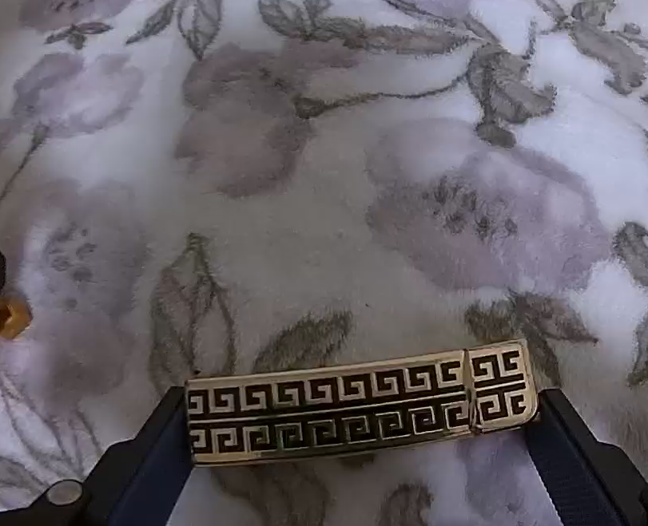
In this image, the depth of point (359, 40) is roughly 16 cm.
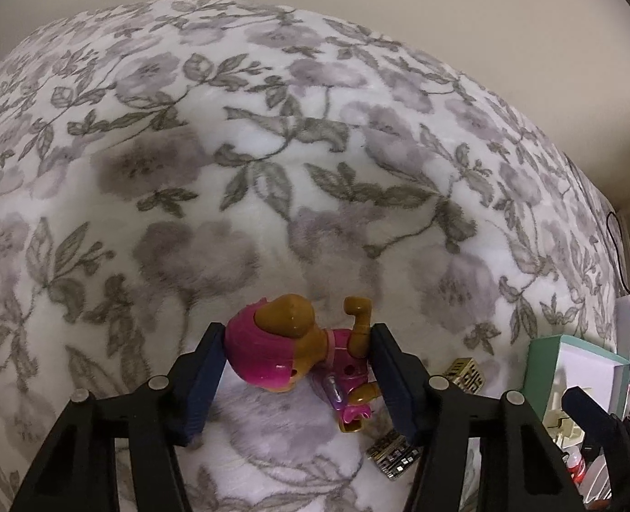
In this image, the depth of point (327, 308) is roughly 14 cm.
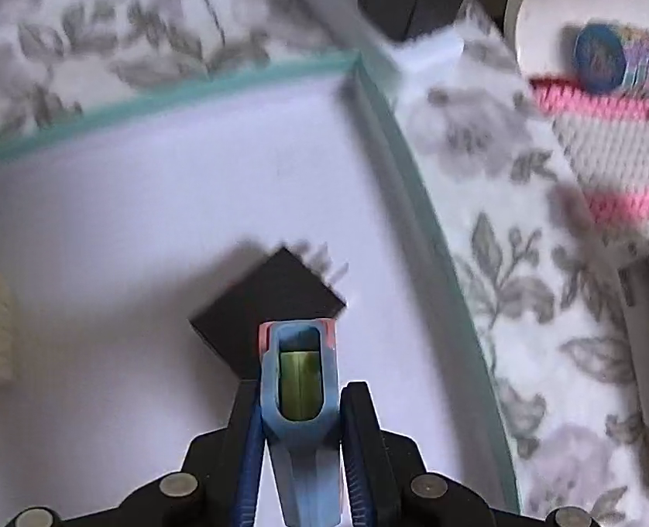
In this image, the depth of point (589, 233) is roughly 24 cm.
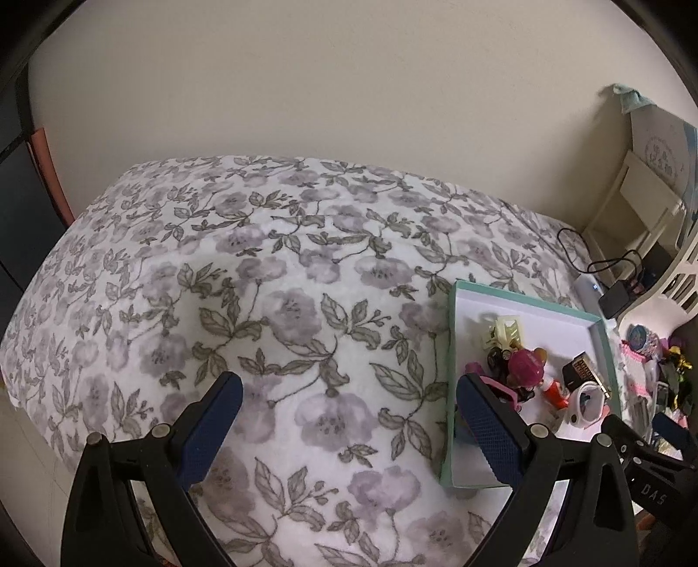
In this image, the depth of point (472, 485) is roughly 19 cm.
